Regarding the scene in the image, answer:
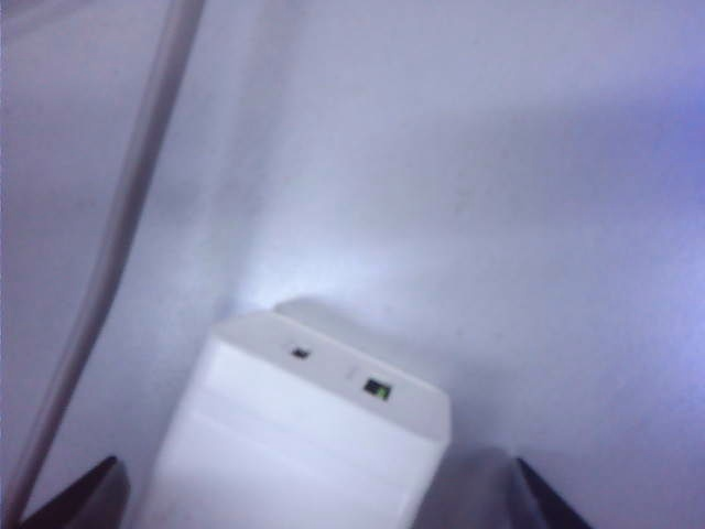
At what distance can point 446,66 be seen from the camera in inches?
4.07

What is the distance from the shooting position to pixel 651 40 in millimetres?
97

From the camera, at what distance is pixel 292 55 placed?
0.356 feet

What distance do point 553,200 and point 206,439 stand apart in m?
0.078

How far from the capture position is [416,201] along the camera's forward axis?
10.5 cm

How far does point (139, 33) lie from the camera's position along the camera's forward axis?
11.4 centimetres

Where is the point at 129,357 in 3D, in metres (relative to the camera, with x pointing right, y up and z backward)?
(-0.054, -0.021, -0.116)

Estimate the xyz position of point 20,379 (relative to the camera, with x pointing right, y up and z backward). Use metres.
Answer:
(-0.082, -0.027, -0.120)

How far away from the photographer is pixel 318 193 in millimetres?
109

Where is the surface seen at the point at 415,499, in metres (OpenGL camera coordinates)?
(0.008, -0.036, -0.077)

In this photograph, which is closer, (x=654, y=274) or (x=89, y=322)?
(x=654, y=274)

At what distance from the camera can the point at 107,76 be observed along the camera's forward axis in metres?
0.115

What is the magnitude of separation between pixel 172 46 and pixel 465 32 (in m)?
0.064

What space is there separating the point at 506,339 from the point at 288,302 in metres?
0.047

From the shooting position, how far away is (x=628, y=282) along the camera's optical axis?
0.320 ft

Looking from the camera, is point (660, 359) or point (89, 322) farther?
point (89, 322)

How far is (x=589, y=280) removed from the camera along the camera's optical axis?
3.89 inches

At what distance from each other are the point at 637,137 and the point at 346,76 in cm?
5.9

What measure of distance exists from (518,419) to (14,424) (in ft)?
0.384

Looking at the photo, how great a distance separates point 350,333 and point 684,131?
7.7cm

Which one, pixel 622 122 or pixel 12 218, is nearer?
pixel 622 122
